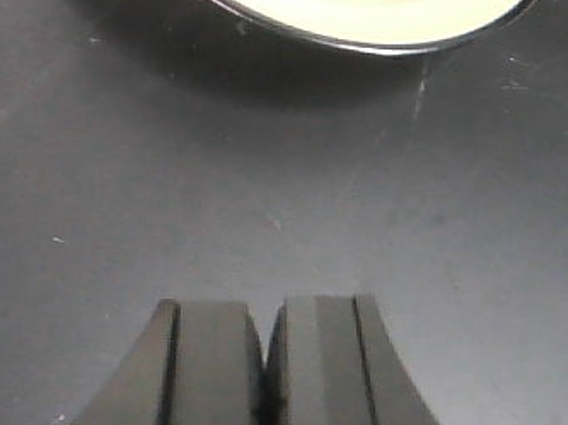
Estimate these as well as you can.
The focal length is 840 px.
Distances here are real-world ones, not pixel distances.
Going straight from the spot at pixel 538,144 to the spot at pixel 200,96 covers 16.0 cm.
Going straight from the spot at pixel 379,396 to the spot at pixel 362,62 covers 31.4 cm.
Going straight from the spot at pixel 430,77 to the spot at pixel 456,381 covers 14.3 cm.
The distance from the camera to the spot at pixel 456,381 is 33.5 cm.
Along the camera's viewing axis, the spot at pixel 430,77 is 39.9 cm out.
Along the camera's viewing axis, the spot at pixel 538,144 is 39.7 cm out.
